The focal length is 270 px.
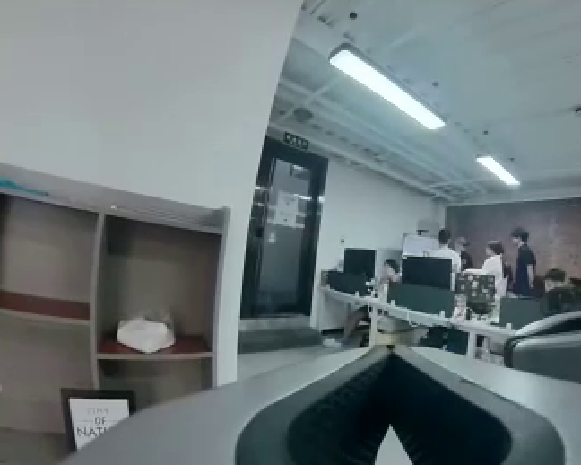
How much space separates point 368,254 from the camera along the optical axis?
323.3cm

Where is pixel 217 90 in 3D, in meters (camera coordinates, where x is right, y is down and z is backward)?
(-0.226, -0.394, -0.745)

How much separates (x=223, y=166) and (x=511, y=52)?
7.381ft

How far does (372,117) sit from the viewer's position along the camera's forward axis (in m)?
2.90

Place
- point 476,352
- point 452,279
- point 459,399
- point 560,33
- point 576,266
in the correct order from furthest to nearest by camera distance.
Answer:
point 576,266 > point 452,279 > point 476,352 > point 560,33 > point 459,399

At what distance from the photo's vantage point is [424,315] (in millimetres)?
2246

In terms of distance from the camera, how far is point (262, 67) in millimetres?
802

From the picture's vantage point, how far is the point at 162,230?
0.70 metres

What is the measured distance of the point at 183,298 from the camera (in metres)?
0.72

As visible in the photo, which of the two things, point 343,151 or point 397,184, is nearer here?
point 343,151

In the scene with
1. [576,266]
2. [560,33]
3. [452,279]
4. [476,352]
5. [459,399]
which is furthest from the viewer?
[576,266]

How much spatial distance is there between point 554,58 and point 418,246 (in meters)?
3.35

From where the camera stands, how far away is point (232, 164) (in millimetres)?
777

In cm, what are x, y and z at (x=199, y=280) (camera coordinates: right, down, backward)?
(-23.9, 12.6, -74.0)

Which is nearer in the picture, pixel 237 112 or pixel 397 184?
pixel 237 112

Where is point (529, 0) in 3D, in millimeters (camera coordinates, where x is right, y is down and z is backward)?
(1346, -1467, -869)

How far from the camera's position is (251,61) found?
784 mm

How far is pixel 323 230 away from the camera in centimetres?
388.5

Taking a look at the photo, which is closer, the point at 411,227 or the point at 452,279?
the point at 452,279

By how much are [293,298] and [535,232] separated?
4.19m

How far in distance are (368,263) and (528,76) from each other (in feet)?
8.74

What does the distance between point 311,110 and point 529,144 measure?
113.74 inches

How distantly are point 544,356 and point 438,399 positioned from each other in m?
0.14
